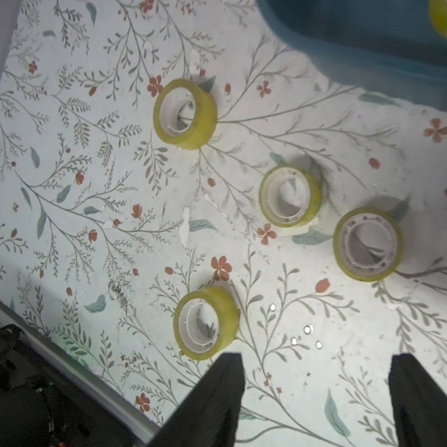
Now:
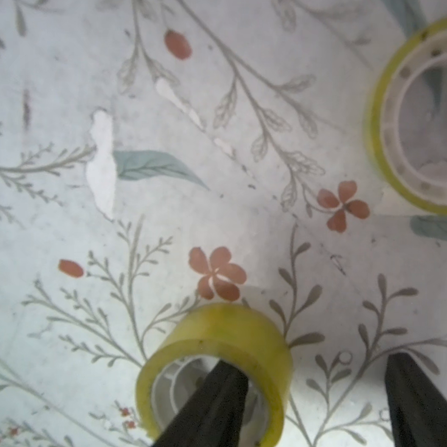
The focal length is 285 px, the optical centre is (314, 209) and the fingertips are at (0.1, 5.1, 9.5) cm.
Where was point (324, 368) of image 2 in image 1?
[264, 314]
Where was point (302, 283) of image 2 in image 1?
[253, 270]
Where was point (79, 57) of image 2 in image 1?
[182, 190]
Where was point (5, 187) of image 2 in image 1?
[152, 238]
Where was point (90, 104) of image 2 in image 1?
[183, 205]
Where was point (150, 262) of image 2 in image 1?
[197, 265]
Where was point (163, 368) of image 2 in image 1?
[182, 309]
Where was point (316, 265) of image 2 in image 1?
[258, 261]
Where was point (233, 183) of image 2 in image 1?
[227, 229]
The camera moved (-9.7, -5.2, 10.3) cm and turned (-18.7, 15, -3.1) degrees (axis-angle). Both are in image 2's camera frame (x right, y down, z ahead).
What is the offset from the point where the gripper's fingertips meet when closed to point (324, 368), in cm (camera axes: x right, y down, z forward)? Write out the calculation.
In image 1: (264, 314)
Lens distortion: small
Without the rotation = (264, 314) rotated by (18.7, -15, 3.1) degrees = (184, 216)
Disparity in y = 216 - 368 = -152 px
Pixels from centre = 216 - 209 = 7 px
Depth = (focal length * move down - pixels from centre * move ahead) / disparity = (285 * (-5.2) - 7 * 10.3) / (-152) = (-1482 - 72.1) / (-152) = -1554.1 / (-152) = 10.2 cm
Right of the camera ≈ 0.4 cm
Down from the camera ≈ 5.3 cm
From the fingertips = (right, down, depth) - fingertips = (0.4, 5.3, 10.2) - (0.1, 5.1, 9.5) = (0.3, 0.2, 0.7) cm
Between the fingers? yes
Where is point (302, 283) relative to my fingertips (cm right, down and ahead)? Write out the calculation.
In image 1: (253, 270)
Lens distortion: small
Without the rotation = (253, 270) rotated by (18.7, -15, 3.1) degrees = (168, 171)
Disparity in x = 168 - 302 = -134 px
Pixels from centre = 168 - 314 = -146 px
Depth = (focal length * move right - pixels from centre * move ahead) / disparity = (285 * (-9.7) - (-146) * 10.3) / (-134) = (-2764.5 - (-1503.8)) / (-134) = -1260.7 / (-134) = 9.4 cm
Right of the camera = (x - centre x) * depth / focal length = (302 - 314) * 9.4 / 285 = -0.4 cm
Down from the camera = (y - centre y) * depth / focal length = (283 - 209) * 9.4 / 285 = 2.4 cm
From the fingertips = (right, down, depth) - fingertips = (-0.4, 2.4, 9.4) - (0.1, 5.1, 9.5) = (-0.5, -2.7, -0.1) cm
Between the fingers? no
